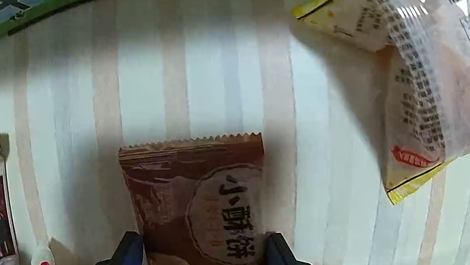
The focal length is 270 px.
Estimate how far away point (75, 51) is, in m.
0.120
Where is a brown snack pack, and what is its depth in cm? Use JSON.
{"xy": [196, 192], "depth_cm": 11.2}
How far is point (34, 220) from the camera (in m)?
0.150
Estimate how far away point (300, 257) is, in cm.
12.5
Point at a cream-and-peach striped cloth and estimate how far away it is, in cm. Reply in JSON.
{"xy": [200, 56], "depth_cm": 11.2}
